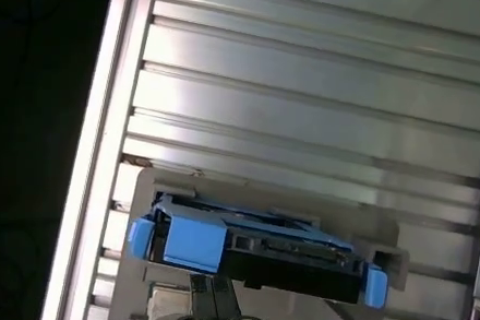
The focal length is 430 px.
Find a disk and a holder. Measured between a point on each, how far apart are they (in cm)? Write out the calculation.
Disk: at (280, 257), depth ≈ 20.2 cm
Holder: at (178, 189), depth ≈ 32.4 cm
Difference in the image plane ≈ 5.1 cm
Depth difference = 32.4 - 20.2 = 12.2 cm
Distance = sqrt(difference in the image plane^2 + depth difference^2) = sqrt(5.1^2 + 12.2^2) = 13.2 cm
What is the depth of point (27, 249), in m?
1.163
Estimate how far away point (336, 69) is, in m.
0.362
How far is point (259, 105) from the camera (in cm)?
36.1
